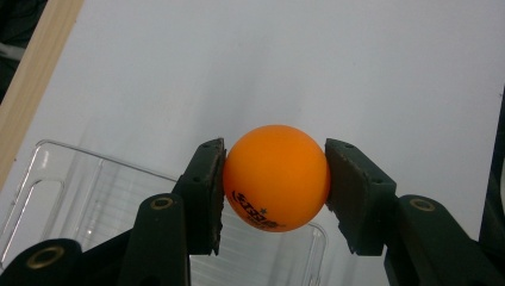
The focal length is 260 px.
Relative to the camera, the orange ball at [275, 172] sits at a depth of 7.3 centimetres.
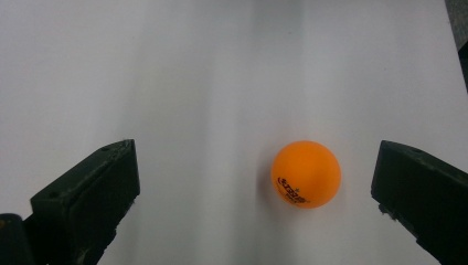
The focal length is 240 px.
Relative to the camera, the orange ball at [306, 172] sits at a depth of 13.0 centimetres.
